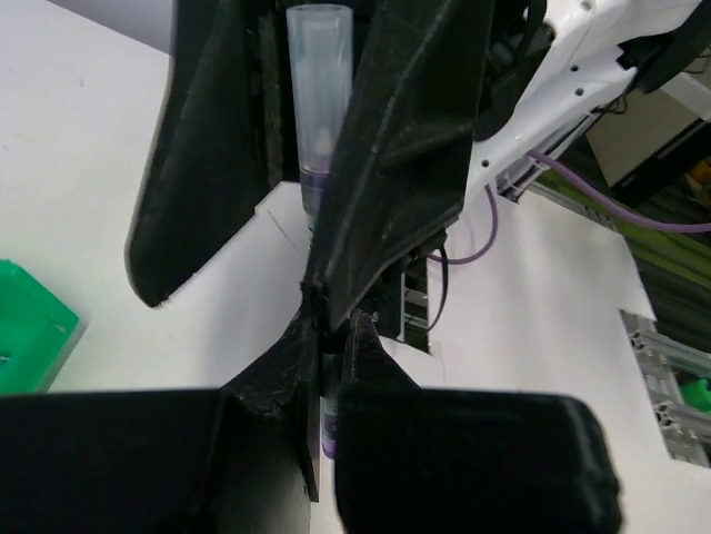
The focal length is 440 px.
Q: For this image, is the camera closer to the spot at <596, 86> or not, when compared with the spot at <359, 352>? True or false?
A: false
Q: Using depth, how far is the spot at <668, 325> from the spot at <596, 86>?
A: Just about 2.658 m.
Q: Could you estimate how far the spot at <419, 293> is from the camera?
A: I'd estimate 0.556 m.
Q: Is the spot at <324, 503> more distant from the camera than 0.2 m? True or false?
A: false
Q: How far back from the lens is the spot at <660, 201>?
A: 3.536 m or so.
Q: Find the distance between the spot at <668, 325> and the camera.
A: Somewhere near 2.464 m.
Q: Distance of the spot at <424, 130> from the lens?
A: Roughly 0.113 m from the viewpoint.
